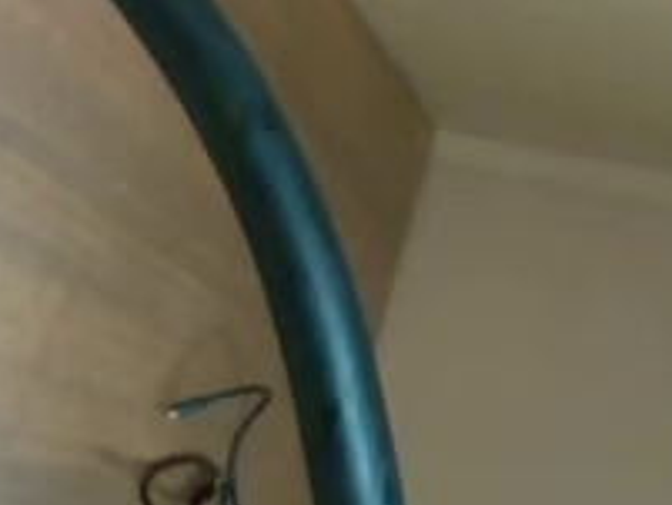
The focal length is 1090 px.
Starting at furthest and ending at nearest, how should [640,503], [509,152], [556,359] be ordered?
1. [509,152]
2. [556,359]
3. [640,503]

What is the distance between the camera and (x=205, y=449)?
2.532 feet

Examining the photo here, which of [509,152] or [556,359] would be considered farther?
[509,152]

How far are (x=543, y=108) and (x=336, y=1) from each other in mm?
215

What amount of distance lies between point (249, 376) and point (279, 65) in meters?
0.226

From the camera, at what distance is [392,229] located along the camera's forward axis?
3.295 feet

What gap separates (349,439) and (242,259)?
2.319 feet

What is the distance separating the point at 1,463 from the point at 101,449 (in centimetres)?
8.7

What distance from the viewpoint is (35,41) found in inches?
21.86

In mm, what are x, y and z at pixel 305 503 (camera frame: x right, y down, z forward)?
(-26, 222, 947)

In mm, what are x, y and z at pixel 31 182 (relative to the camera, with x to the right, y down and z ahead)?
(-154, -34, 568)

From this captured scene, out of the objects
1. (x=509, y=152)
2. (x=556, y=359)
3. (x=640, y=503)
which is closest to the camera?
(x=640, y=503)

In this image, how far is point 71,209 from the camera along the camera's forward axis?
60.1 centimetres

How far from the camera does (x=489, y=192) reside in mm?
1035

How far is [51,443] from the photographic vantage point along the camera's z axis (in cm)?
61.6

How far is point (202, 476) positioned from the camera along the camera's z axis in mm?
774

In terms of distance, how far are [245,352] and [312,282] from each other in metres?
0.736

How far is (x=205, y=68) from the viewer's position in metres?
0.075

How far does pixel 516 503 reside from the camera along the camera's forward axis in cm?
94.1

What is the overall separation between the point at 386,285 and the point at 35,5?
0.531m

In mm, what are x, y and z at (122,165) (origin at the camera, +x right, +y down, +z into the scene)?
(-121, -48, 635)

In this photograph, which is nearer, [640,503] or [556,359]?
[640,503]
